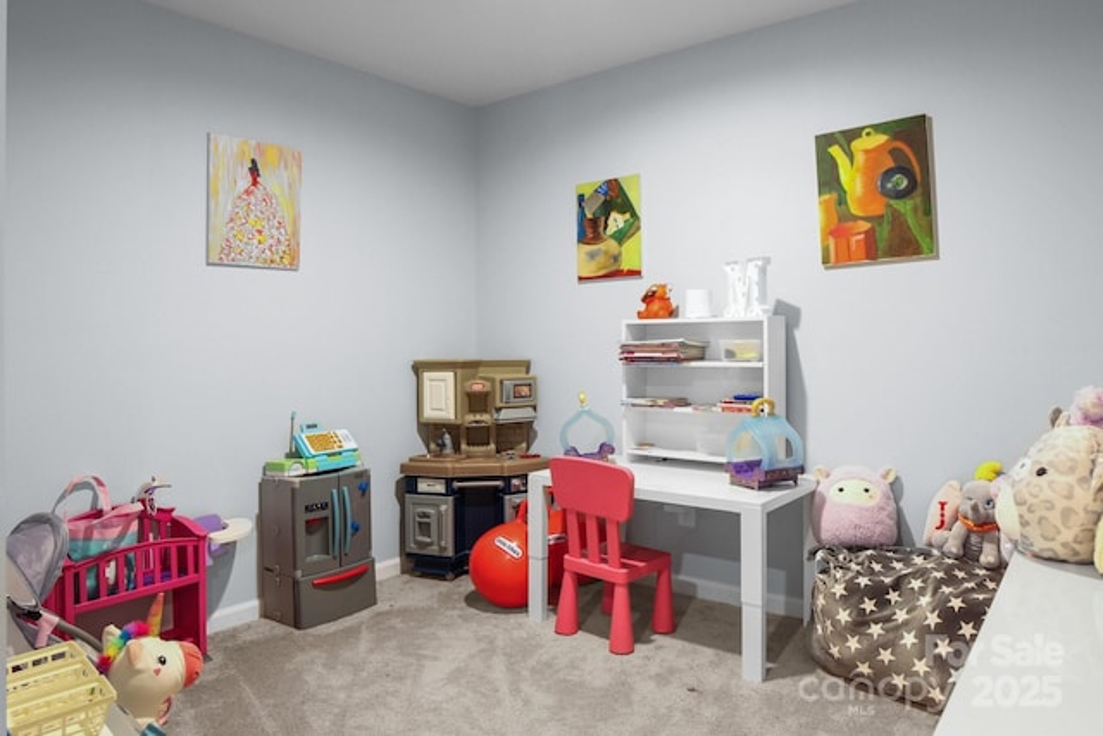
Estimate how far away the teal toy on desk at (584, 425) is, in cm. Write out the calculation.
Edge pixels: (584, 391), (584, 457)
Physical size ≈ 33.7 cm
Size in pixels = 457 - 391 = 66 px
Focal length ≈ 750 px
Distance from the camera = focal length · physical size / size in pixels = 750 · 33.7 / 66 = 383.0 cm
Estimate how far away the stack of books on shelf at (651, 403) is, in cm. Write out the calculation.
Edge pixels: (621, 402), (689, 403)
Physical size ≈ 31.7 cm
Size in pixels = √((689 - 621)² + (403 - 402)²) = 68 px
Distance from the camera = focal length · physical size / size in pixels = 750 · 31.7 / 68 = 349.6 cm
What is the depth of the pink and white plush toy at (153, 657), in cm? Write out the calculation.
Edge pixels: (104, 628), (165, 722)
Physical size ≈ 29.3 cm
Size in pixels = √((165 - 104)² + (722 - 628)²) = 112 px
Distance from the camera = focal length · physical size / size in pixels = 750 · 29.3 / 112 = 196.2 cm
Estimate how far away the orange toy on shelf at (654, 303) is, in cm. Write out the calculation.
Edge pixels: (637, 311), (676, 311)
Physical size ≈ 18.2 cm
Size in pixels = 676 - 637 = 39 px
Distance from the camera = focal length · physical size / size in pixels = 750 · 18.2 / 39 = 350.0 cm
